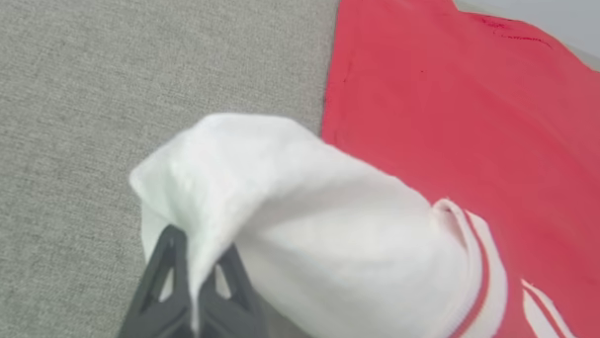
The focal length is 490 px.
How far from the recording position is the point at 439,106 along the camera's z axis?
1.029ft

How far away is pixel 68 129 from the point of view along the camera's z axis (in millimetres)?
199

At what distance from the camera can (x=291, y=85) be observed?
10.75 inches

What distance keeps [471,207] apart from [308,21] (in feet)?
0.520

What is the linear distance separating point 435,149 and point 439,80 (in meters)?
0.074

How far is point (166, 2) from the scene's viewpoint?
28.6cm

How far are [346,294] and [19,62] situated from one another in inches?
7.31

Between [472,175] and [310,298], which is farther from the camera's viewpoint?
[472,175]

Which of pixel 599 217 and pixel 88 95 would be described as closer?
pixel 88 95

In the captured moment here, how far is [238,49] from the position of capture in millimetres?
277

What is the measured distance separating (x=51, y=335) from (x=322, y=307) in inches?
3.72

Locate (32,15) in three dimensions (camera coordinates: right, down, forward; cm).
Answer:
(-13.8, -8.1, 23.6)

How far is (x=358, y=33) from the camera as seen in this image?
342 millimetres

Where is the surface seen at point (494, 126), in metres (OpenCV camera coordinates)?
(0.119, -0.026, 0.324)

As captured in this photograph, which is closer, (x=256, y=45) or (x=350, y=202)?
(x=350, y=202)

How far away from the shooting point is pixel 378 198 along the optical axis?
126mm

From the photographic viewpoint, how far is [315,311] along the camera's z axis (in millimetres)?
129

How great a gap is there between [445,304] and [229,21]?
0.217 m

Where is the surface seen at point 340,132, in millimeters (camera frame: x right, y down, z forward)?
(20, -19, 259)

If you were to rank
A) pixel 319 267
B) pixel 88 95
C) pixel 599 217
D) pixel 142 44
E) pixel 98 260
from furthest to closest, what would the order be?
pixel 599 217 → pixel 142 44 → pixel 88 95 → pixel 98 260 → pixel 319 267

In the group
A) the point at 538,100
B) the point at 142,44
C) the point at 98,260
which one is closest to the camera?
the point at 98,260

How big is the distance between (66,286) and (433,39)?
31.2 cm

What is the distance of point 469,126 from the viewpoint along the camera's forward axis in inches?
12.30
